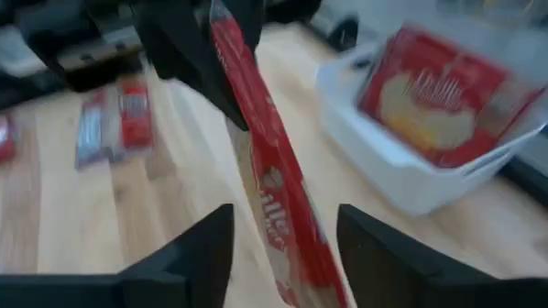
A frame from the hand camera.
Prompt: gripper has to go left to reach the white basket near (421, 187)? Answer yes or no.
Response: no

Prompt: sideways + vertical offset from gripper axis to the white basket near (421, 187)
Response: right by 135mm / down by 56mm

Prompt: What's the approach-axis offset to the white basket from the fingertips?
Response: 147mm

